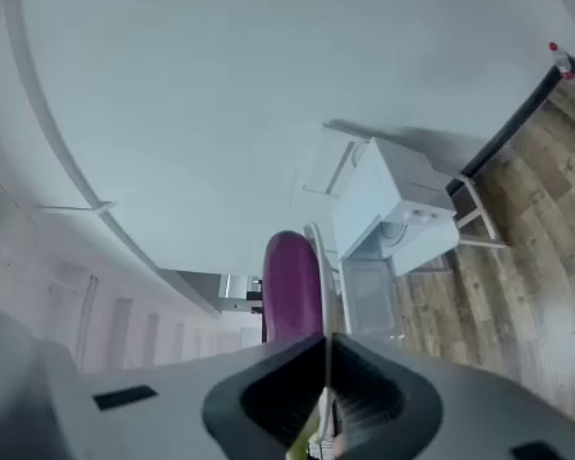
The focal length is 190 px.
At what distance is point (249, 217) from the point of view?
1146mm

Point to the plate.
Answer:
(323, 275)

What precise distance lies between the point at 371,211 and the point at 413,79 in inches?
18.30

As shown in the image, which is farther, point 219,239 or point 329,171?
point 219,239

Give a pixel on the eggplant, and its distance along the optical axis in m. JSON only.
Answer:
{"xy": [289, 289], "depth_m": 0.138}

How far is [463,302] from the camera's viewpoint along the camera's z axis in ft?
2.273

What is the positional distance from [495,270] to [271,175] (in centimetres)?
112.8

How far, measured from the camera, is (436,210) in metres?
0.432

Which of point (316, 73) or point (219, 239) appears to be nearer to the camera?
point (316, 73)

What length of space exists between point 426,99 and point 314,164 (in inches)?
19.27

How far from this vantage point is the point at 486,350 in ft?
1.629

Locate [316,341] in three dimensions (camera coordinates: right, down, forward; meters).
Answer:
(0.013, 0.059, 0.092)

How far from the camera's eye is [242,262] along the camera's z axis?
168.6 cm

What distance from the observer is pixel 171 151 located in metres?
0.768

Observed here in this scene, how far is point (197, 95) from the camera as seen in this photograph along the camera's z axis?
0.575 meters

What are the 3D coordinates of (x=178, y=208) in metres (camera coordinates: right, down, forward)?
(-0.639, -0.122, 1.094)

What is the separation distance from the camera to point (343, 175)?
0.799 m

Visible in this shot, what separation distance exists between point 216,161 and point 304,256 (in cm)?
80.6

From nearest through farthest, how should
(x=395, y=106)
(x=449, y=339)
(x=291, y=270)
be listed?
(x=291, y=270) → (x=395, y=106) → (x=449, y=339)
